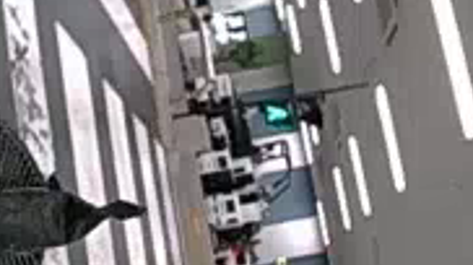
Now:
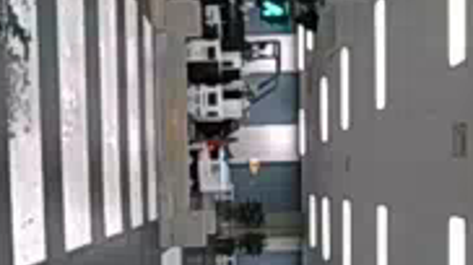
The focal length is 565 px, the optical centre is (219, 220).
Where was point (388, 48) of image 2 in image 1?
[397, 131]
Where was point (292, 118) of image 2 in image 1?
[310, 211]
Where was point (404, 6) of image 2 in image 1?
[404, 89]
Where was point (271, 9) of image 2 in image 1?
[275, 112]
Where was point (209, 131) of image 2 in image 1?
[231, 237]
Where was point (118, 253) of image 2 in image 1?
out of view
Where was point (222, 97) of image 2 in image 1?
[239, 203]
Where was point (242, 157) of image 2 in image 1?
[268, 257]
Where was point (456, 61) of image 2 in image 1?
[472, 134]
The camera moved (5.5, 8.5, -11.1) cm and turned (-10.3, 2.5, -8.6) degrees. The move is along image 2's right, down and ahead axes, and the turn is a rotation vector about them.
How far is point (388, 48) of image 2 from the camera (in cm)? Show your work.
In image 1: (397, 131)
Lens distortion: small
With the camera's turn undone = (397, 131) rotated by (10.3, -2.5, 8.6) degrees = (396, 52)
Shift in x = 396 - 388 = 8 px, too small to triangulate
Depth ≈ 591.5 cm
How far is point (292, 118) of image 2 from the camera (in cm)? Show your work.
In image 1: (310, 211)
Lens distortion: small
With the camera's turn undone = (310, 211) rotated by (10.3, -2.5, 8.6) degrees = (294, 121)
Shift in y = 121 - 118 = 3 px, too small to triangulate
Depth ≈ 1262.6 cm
